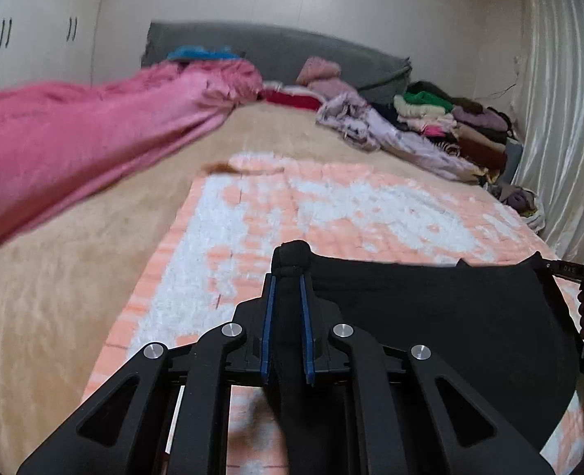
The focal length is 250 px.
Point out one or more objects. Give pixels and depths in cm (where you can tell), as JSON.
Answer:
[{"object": "grey headboard", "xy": [286, 49], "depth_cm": 150.2}, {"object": "beige bed", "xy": [60, 288]}, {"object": "small black garment", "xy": [429, 320]}, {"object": "pink-and-white fleece blanket", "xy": [327, 206], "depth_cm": 38.2}, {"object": "pink duvet", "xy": [60, 144]}]

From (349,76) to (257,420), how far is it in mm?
2052

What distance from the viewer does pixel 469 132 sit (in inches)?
53.55

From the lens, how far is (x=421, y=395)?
0.05 m

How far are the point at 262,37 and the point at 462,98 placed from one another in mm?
1661

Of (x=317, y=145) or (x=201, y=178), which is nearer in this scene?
(x=201, y=178)

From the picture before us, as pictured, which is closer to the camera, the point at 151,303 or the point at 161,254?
the point at 151,303

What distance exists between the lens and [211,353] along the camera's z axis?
0.214 feet

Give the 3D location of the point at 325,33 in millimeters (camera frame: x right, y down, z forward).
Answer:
(288, -1664, 1561)

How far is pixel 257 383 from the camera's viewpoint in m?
0.07

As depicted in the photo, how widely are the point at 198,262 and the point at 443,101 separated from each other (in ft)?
6.40

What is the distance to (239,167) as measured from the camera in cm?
42.8

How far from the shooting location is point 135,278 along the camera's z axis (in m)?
0.20

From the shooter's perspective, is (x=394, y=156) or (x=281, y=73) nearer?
(x=394, y=156)

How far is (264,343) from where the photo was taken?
0.07 metres

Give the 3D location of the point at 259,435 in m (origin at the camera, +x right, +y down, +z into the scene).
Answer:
(-0.019, 0.124, 0.120)

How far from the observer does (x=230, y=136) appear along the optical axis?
656mm

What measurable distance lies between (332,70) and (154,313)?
5.704 feet
